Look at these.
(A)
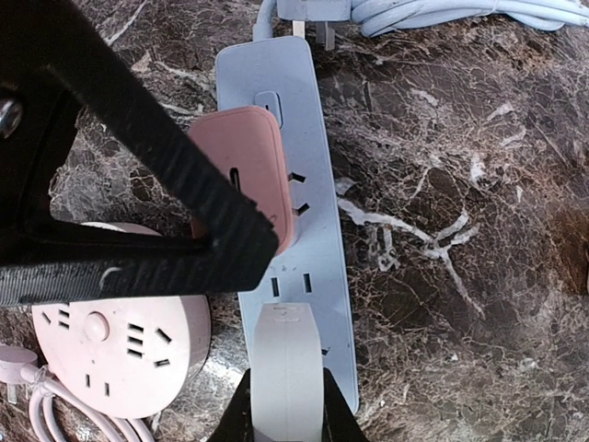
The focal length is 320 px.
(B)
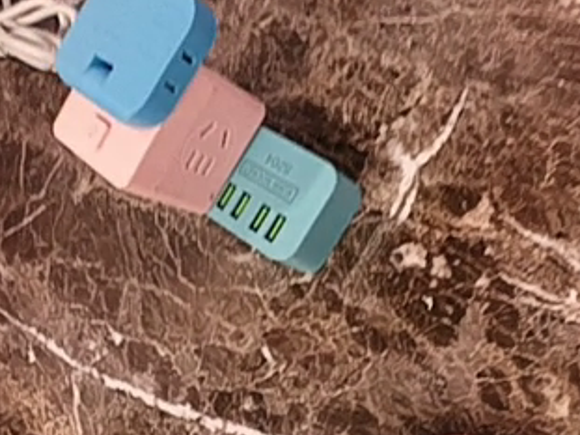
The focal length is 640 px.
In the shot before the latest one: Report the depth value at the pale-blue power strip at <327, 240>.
roughly 12.2 cm
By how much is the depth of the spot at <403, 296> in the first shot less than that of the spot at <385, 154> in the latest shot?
15.5 cm
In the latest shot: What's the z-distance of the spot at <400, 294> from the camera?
roughly 28.0 cm
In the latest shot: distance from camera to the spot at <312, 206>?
roughly 27.4 cm
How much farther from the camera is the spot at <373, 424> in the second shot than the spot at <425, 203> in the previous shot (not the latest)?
12.5 cm
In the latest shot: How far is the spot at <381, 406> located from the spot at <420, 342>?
roughly 3.3 cm
